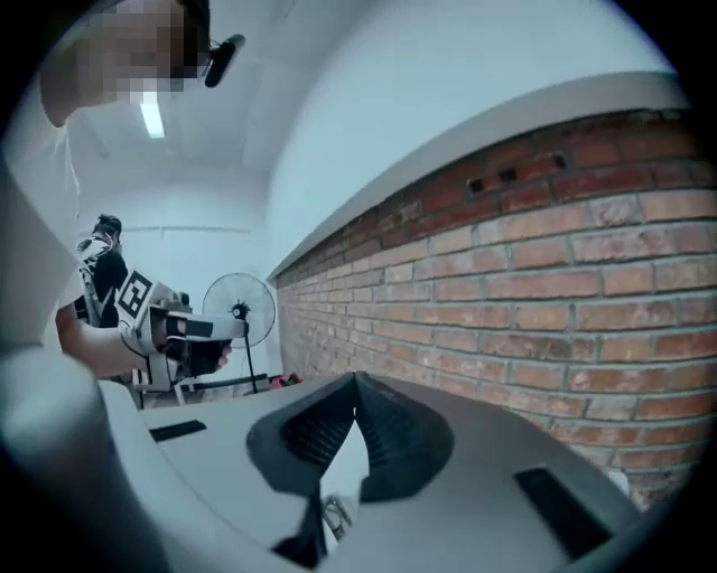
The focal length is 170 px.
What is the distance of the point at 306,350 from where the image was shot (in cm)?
120.9

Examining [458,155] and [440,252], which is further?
[440,252]

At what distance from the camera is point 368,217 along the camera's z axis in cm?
62.1

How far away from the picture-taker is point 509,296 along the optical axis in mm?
275

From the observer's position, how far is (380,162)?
0.360 metres

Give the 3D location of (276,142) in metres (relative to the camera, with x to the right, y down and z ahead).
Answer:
(-1.077, -1.907, 1.674)

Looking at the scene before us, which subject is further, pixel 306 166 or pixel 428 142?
pixel 306 166

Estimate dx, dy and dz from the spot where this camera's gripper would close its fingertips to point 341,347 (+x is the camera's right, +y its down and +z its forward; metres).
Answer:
(-0.078, 0.236, 0.690)

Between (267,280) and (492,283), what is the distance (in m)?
2.283

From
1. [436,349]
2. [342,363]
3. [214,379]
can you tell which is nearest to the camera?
[436,349]

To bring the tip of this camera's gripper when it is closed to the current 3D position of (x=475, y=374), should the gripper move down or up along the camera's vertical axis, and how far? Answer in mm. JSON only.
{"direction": "down", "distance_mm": 146}

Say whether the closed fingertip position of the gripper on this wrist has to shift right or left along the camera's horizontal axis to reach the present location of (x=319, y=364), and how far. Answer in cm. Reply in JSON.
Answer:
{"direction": "left", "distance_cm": 24.1}

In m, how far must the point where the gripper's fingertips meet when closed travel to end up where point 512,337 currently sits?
0.359

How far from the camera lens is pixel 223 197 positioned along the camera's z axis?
186.4 cm

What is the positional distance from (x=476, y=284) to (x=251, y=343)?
6.407ft

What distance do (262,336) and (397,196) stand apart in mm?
1806

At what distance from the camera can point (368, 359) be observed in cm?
63.2

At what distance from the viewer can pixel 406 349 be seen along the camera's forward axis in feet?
1.598

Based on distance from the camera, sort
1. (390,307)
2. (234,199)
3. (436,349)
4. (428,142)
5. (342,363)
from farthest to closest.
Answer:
(234,199) → (342,363) → (390,307) → (436,349) → (428,142)

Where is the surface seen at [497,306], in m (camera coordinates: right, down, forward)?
(0.290, 0.037, 0.293)

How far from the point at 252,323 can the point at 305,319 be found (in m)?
0.841

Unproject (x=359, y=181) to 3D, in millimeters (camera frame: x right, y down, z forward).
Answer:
(1, -300, 430)

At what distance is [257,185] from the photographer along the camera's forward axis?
210.6 cm

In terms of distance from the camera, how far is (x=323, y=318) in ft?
3.128

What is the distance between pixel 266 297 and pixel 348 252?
1388 millimetres

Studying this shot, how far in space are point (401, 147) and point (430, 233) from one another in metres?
0.224

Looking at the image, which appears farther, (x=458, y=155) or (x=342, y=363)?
(x=342, y=363)
